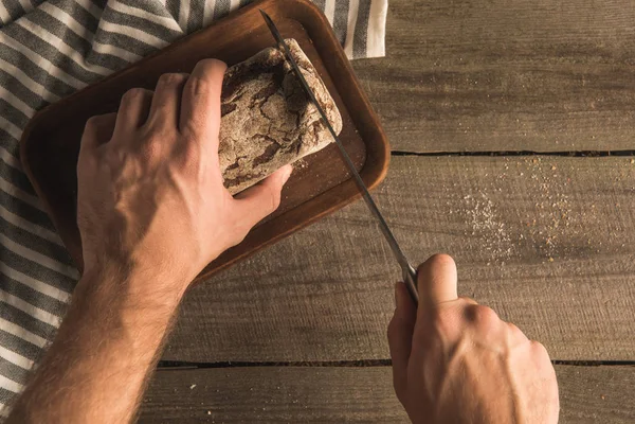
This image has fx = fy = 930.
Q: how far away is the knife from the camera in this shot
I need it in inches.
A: 23.8
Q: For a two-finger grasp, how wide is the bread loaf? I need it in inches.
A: 4.0
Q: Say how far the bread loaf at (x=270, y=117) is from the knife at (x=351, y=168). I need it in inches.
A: 2.4
